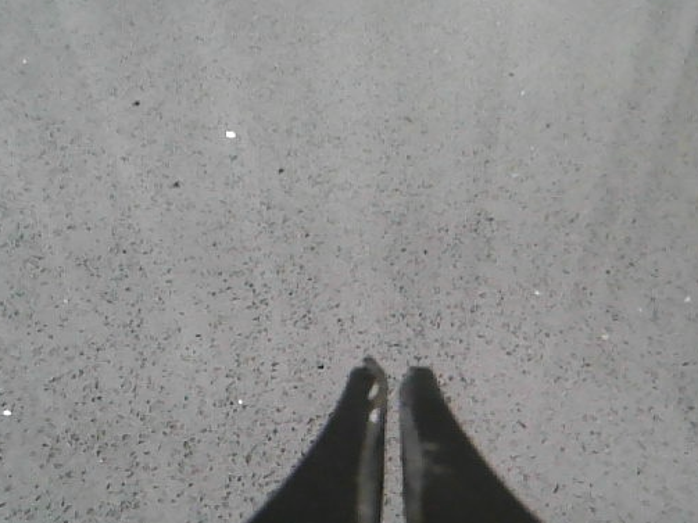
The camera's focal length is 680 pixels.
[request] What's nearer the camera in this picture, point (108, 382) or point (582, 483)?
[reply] point (582, 483)
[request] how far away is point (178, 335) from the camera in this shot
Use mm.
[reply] 326
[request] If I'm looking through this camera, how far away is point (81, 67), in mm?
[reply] 495
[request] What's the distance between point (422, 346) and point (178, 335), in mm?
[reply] 114
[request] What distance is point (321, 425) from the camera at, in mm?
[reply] 290
